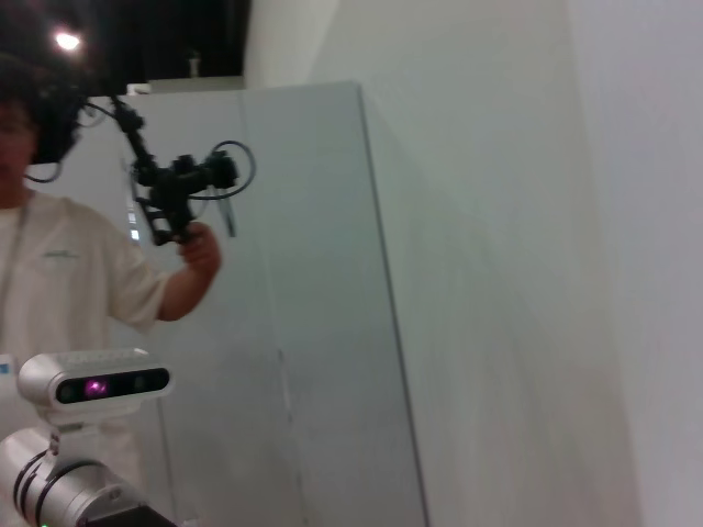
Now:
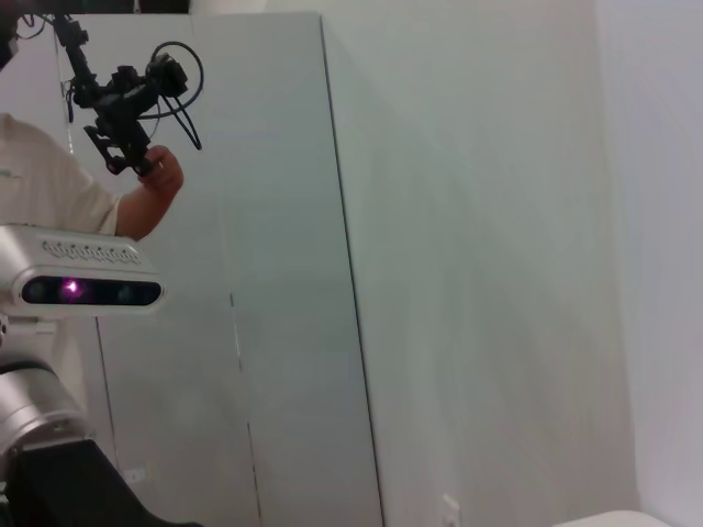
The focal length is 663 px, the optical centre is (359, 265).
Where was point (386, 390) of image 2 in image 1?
[430, 442]
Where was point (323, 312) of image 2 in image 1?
[368, 365]
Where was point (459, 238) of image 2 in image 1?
[491, 297]
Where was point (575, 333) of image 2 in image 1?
[600, 393]
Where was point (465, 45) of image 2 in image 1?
[488, 117]
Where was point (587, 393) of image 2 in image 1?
[615, 453]
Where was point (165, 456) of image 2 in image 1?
[219, 507]
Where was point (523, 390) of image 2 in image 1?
[556, 447]
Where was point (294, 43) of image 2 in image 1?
[335, 112]
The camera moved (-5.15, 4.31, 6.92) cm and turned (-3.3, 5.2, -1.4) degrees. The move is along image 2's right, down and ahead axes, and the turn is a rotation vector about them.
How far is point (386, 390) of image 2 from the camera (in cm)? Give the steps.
Same point in image 1: (430, 442)
Lens distortion: small
Corrected for the turn = (430, 442) rotated by (3.3, -5.2, 1.4) degrees = (365, 402)
Shift in x = 365 − 386 = -21 px
Pixels from centre = 365 − 359 = 6 px
Depth = (focal length × move right − pixels from centre × move ahead) / shift = (663 × (-5.15) − 6 × 6.92) / (-21) = (-3414.45 − 41.52) / (-21) = -3455.97 / (-21) = 164.6 cm
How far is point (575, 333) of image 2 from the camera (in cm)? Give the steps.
Same point in image 1: (600, 393)
Lens distortion: small
Corrected for the turn = (600, 393) rotated by (3.3, -5.2, 1.4) degrees = (529, 356)
Shift in x = 529 − 575 = -46 px
Pixels from centre = 529 − 359 = 170 px
Depth = (focal length × move right − pixels from centre × move ahead) / shift = (663 × (-5.15) − 170 × 6.92) / (-46) = (-3414.45 − 1176.4) / (-46) = -4590.85 / (-46) = 99.8 cm
